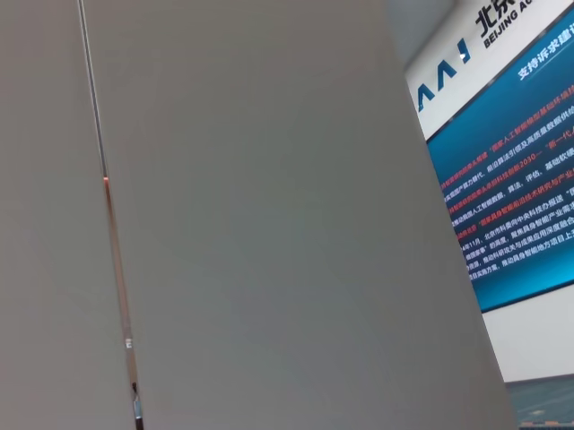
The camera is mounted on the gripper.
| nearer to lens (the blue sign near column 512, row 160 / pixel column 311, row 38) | pixel column 311, row 38 |
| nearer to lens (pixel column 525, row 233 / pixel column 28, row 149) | pixel column 28, row 149 |
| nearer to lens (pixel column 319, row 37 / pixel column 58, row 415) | pixel column 58, row 415 |
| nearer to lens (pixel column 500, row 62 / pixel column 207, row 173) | pixel column 207, row 173 |
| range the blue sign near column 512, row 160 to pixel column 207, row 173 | 5151 millimeters |
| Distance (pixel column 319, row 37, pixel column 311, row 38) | 13 millimeters |
